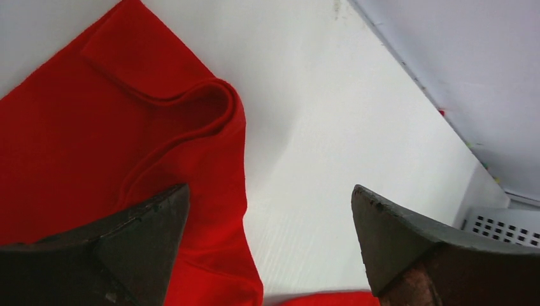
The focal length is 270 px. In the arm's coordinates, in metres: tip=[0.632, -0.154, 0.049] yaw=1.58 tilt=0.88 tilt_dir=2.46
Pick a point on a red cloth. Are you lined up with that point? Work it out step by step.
Red cloth: at (122, 120)
Where the gripper would land, going straight down: (242, 178)
Error right in the picture ~ -0.062 m
Error up in the picture ~ 0.039 m
Picture right, in the arm's axes = (cos(yaw), sin(yaw)) = (cos(1.58), sin(1.58)) = (-0.009, 1.000)
Picture up, in the arm's axes = (-sin(yaw), cos(yaw)) = (-1.000, -0.009)
Move = error right * picture right + error up * picture up = -0.062 * (-0.009, 1.000) + 0.039 * (-1.000, -0.009) = (-0.038, -0.062) m
Target = tip + move = (0.632, -0.154) + (-0.038, -0.062) = (0.594, -0.216) m
Length of the move = sqrt((-0.038)**2 + (-0.062)**2) = 0.073 m
Lined up (within 0.02 m)? 0.073 >= 0.02, so no
